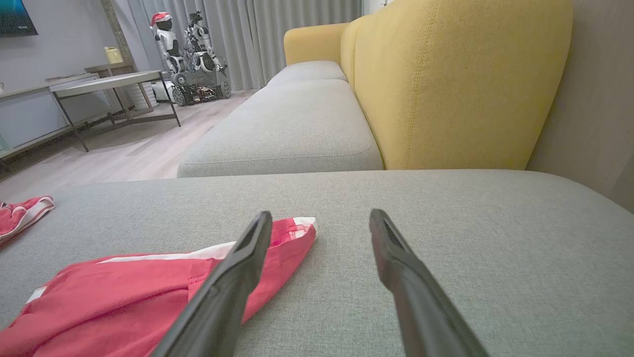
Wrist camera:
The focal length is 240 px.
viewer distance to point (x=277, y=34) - 3.267 metres.
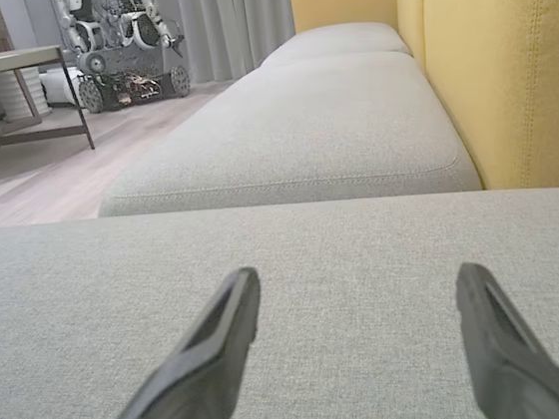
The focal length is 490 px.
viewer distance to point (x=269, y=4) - 3.756 metres.
